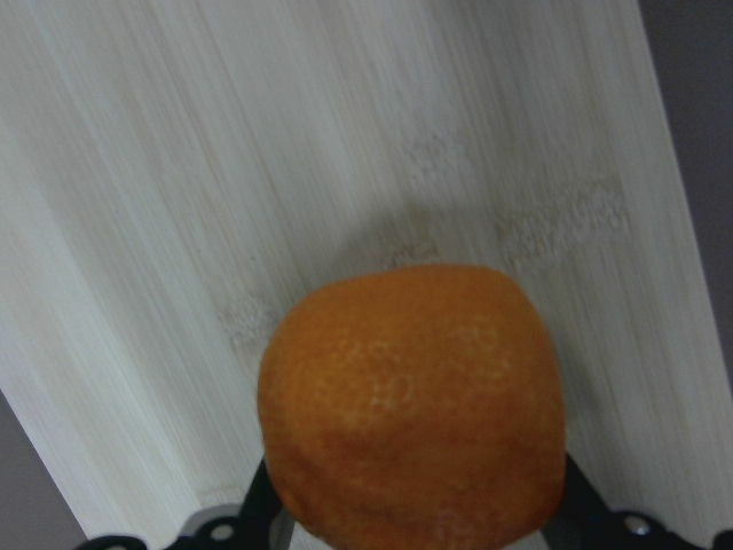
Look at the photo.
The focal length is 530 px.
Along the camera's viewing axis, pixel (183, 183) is 0.17 m out.
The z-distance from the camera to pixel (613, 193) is 0.16 m.
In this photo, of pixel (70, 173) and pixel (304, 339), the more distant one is pixel (70, 173).
